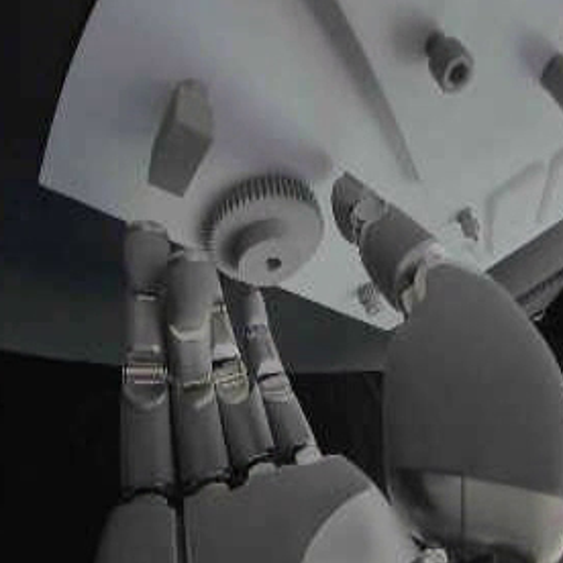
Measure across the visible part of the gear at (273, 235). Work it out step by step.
Real size ≈ 5.2 cm
Opposite edges: (226, 189), (303, 265)
Size in pixels = √((303 - 226)² + (265 - 189)²) = 108 px
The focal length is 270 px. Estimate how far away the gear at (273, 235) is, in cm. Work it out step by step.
Distance from the camera = focal length · real size / size in pixels = 270 · 5.2 / 108 = 13.0 cm
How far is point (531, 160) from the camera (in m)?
0.155
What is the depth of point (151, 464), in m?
0.067
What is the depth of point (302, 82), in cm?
8.8
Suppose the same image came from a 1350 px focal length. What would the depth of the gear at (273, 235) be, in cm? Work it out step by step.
Distance from the camera = focal length · real size / size in pixels = 1350 · 5.2 / 108 = 65.0 cm
